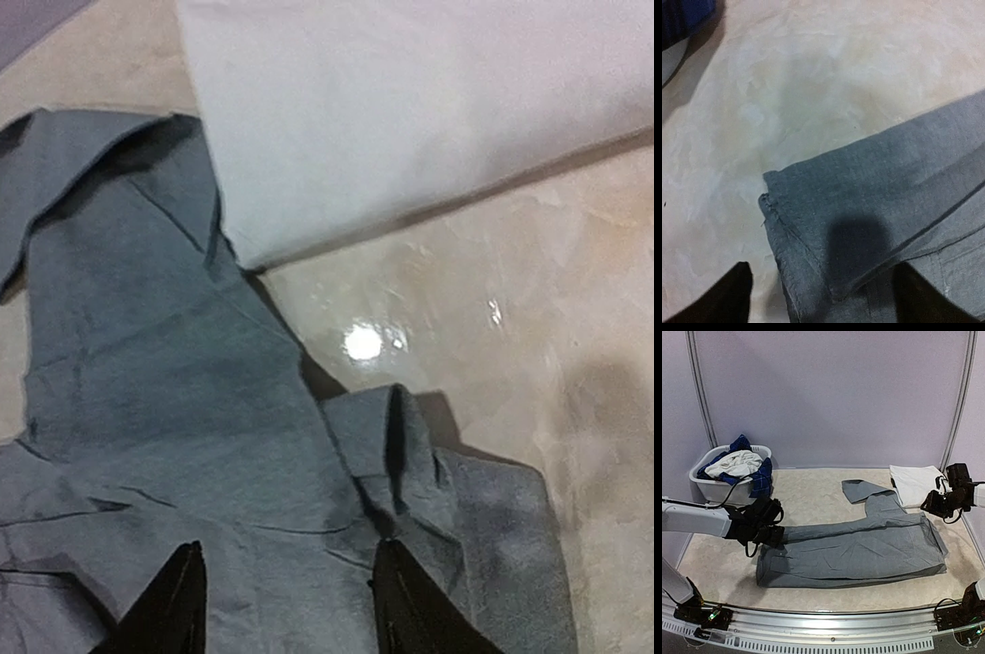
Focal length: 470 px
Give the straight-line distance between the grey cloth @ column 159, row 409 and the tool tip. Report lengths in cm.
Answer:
Distance is 13.1 centimetres.
